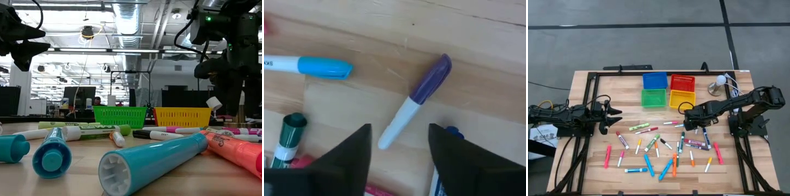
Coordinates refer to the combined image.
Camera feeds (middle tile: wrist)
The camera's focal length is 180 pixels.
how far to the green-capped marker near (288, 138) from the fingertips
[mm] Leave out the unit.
93
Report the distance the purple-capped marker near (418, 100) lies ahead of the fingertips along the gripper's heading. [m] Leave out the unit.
0.024
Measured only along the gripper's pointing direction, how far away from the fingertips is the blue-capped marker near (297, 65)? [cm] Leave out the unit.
3.1
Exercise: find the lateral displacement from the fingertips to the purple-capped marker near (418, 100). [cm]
right 1.5
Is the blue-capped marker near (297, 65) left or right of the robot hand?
left
